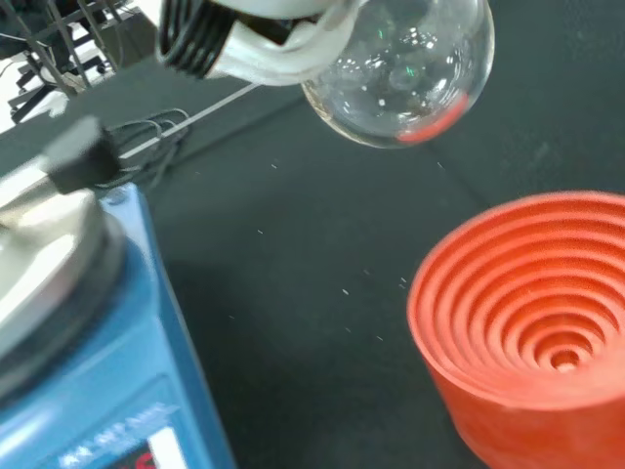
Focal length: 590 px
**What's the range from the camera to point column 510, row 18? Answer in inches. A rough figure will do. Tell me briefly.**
Point column 510, row 18 has a depth from the camera of 19 in.

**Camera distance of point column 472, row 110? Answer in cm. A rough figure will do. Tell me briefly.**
The depth of point column 472, row 110 is 41 cm.

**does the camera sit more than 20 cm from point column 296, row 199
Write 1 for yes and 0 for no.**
1

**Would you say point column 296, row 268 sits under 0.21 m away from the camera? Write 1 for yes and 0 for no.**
0

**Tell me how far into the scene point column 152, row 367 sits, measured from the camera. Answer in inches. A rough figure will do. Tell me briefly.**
The range from the camera to point column 152, row 367 is 9 in.

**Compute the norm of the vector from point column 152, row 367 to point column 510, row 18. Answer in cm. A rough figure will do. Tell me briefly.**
As the crow flies, point column 152, row 367 to point column 510, row 18 is 41 cm.

